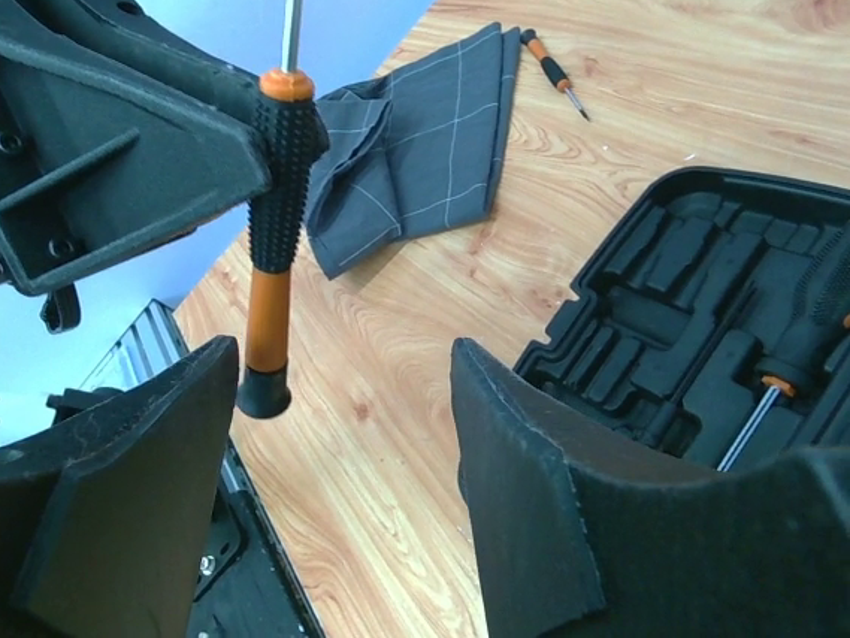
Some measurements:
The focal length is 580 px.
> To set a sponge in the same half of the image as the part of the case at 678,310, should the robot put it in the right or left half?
right
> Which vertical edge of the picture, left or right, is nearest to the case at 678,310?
right
